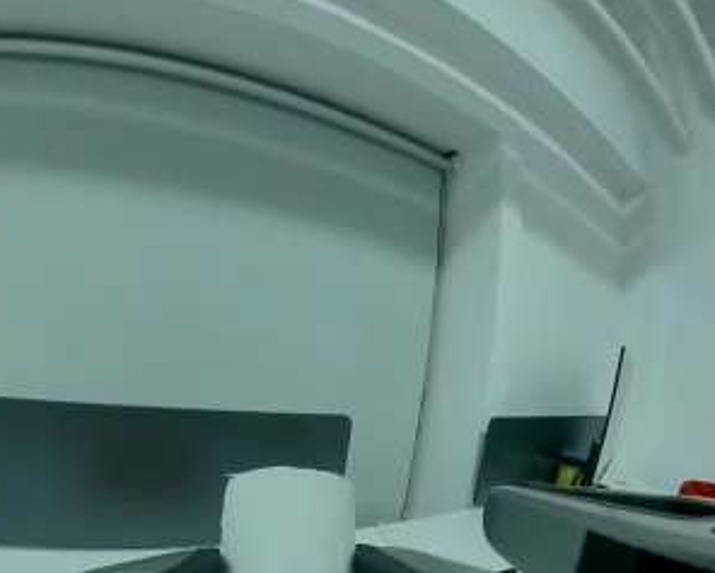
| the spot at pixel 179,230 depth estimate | 78.2 centimeters. |
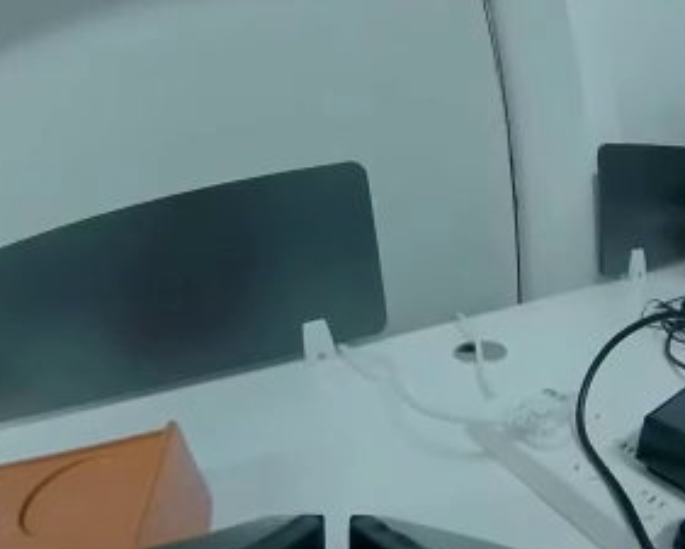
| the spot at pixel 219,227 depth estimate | 45.8 centimeters. |
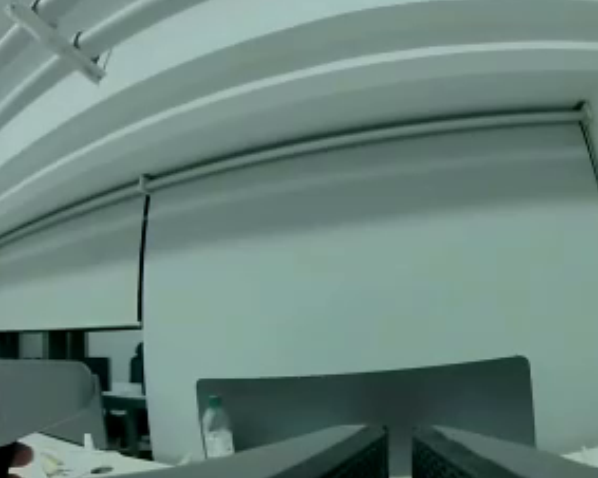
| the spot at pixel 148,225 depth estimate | 145.1 centimeters. |
